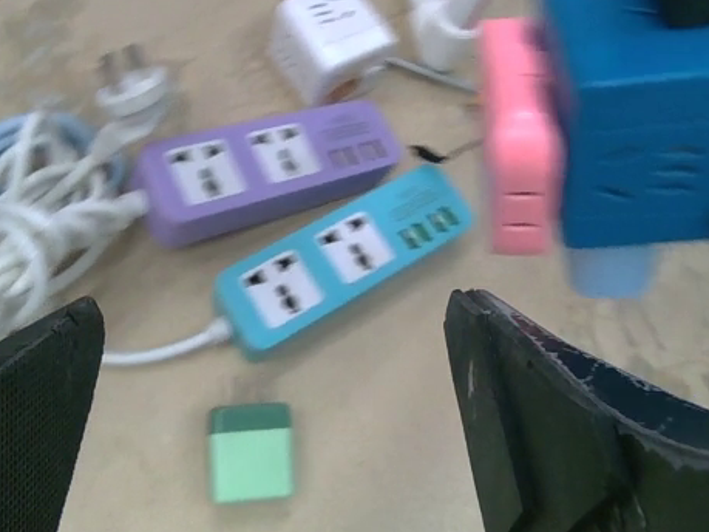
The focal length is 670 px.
If I flick the blue cube socket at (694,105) sideways toward whichever left-or-right border of the image is closest, does it go left or right?
A: left
B: right
B: right
Scrolling through this picture from its lower end, which of the cyan power strip at (289,286) or the blue cube socket do you come across first?
A: the blue cube socket
B: the cyan power strip
B: the cyan power strip
Is it accurate to tell a viewer of this photo that the pink plug sits on the left side of the blue cube socket?
A: no
B: yes
B: yes
In the camera image, the pink plug is present on which side of the purple power strip at (226,178): right or left?
A: right
B: left
A: right
If the robot turned its wrist camera as little as possible so that the purple power strip at (226,178) just slipped out of view, would it turn right or left?
A: right
B: left
A: right
In a depth image where larger numbers mean farther from the camera, which would have the larger value, the pink plug or the cyan power strip at (289,286)?
A: the pink plug
B: the cyan power strip
B: the cyan power strip
